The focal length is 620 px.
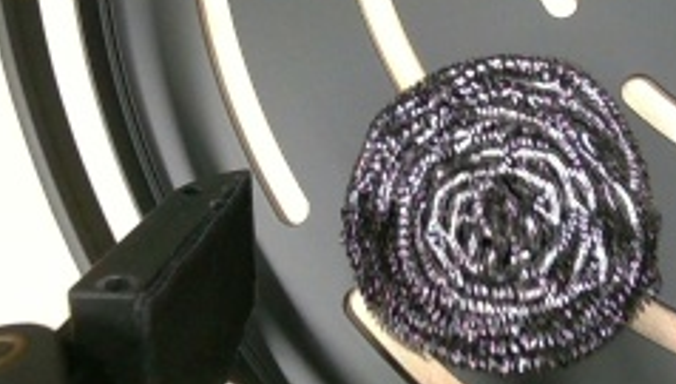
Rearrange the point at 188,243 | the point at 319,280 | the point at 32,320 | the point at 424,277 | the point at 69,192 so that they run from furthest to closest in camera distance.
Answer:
the point at 32,320
the point at 319,280
the point at 69,192
the point at 424,277
the point at 188,243

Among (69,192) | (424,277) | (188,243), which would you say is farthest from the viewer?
(69,192)

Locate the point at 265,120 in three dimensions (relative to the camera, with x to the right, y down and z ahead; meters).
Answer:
(-0.017, -0.018, 0.156)

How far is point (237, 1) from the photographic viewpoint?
6.32 inches

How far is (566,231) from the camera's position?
98 millimetres

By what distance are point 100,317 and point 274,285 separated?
84 millimetres

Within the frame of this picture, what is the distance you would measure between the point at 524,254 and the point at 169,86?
0.10m

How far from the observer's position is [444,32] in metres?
0.15

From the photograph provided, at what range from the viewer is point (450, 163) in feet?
0.35

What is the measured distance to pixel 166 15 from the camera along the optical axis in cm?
16.5

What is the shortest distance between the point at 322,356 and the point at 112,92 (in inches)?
3.40

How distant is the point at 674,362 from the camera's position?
0.418ft

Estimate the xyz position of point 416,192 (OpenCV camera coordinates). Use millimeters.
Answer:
(14, 0, 108)

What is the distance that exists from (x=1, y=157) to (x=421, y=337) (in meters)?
0.13

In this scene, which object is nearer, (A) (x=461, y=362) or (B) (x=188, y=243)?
(B) (x=188, y=243)

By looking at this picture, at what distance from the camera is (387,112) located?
0.374 feet

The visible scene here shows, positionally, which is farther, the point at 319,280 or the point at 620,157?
the point at 319,280

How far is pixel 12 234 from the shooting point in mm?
174

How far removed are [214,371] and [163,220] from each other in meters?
0.02

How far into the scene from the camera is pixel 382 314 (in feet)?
0.37

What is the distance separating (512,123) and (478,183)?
1.2cm

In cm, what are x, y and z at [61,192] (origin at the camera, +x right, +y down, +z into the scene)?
(-5.2, 0.0, 12.5)

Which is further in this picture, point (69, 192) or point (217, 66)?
point (217, 66)
